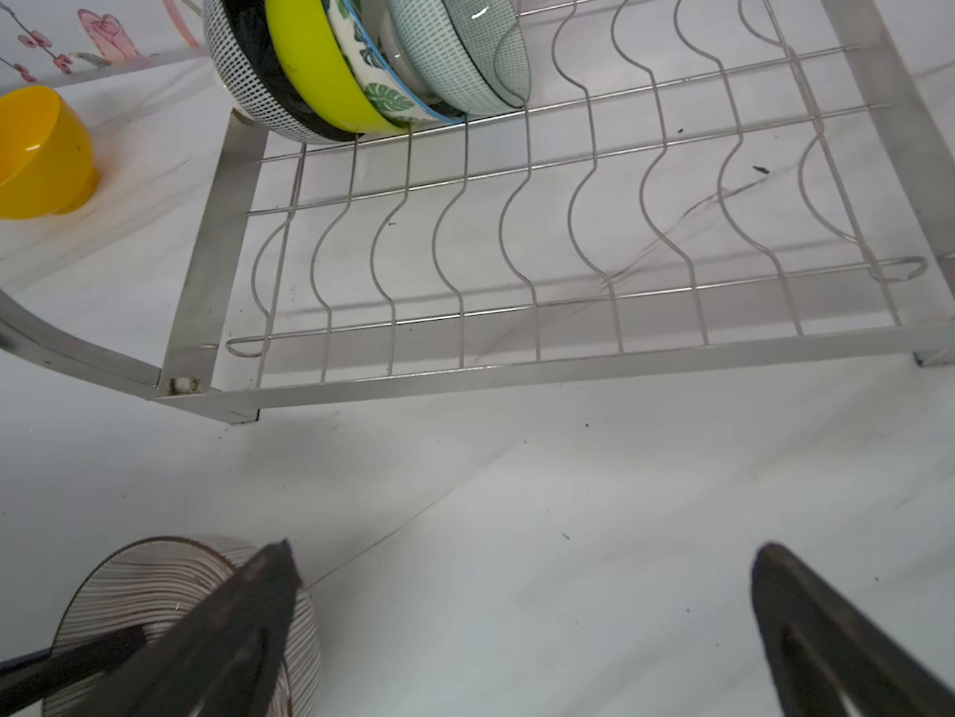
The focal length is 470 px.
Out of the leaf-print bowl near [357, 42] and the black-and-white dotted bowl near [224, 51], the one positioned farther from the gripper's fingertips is the black-and-white dotted bowl.
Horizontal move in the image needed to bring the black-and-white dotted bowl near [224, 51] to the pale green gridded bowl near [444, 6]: right.
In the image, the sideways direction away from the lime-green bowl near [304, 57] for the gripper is right.
